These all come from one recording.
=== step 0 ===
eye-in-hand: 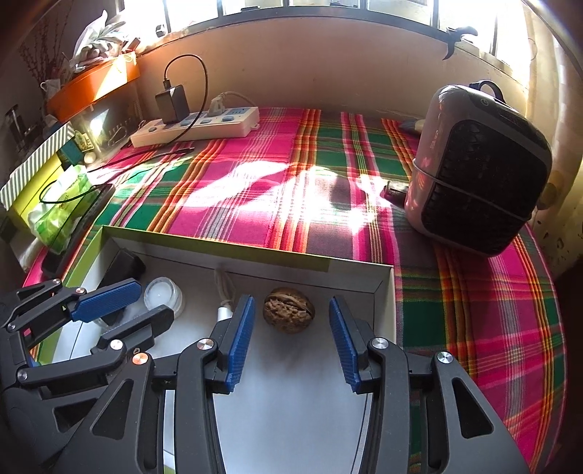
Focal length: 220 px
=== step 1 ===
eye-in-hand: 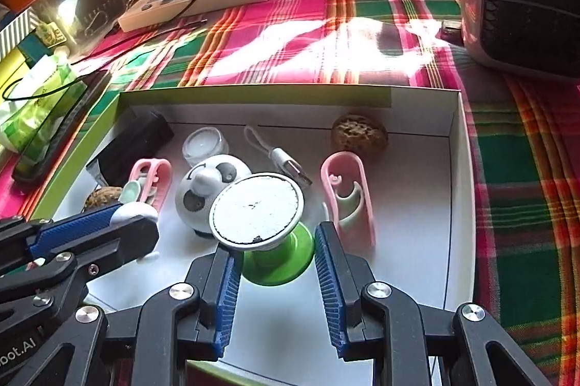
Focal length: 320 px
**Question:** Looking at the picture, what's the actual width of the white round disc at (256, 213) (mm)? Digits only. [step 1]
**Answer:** 34

